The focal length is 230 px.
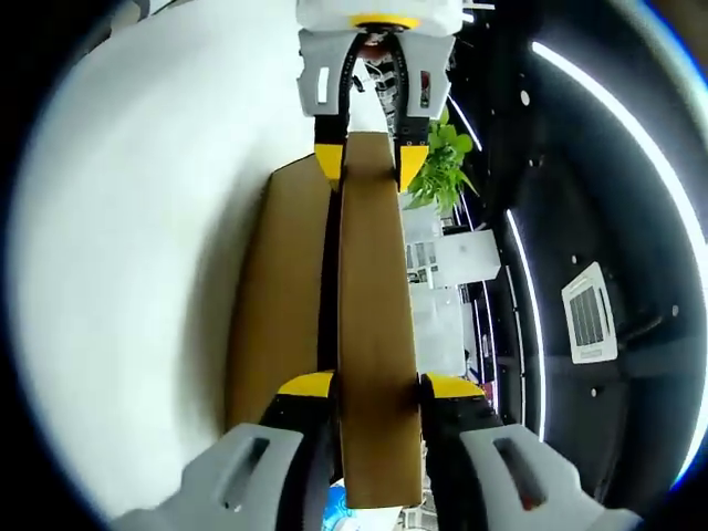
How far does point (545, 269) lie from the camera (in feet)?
9.461

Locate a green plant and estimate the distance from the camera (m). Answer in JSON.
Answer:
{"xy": [439, 166], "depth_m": 0.625}

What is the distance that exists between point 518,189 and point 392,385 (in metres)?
4.312

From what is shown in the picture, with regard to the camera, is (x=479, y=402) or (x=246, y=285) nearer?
(x=479, y=402)

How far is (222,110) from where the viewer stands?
161 mm

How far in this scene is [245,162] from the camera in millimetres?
200

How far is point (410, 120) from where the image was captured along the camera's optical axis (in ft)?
0.470

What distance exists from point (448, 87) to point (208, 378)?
276 millimetres

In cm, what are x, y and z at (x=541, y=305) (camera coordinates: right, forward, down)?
(281.2, 308.2, 59.2)

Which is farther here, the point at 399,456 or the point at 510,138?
the point at 510,138

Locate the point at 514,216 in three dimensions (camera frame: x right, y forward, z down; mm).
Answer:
(2637, 3628, -992)

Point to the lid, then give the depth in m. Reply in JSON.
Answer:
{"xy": [375, 320], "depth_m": 0.122}

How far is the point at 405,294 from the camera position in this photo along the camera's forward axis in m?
0.129

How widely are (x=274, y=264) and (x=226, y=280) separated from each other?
0.047 metres

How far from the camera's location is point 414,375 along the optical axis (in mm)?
107

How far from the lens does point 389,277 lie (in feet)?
0.440

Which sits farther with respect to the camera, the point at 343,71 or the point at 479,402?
the point at 343,71

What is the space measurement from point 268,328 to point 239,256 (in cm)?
7.9

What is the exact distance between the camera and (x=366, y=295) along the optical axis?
0.129 m
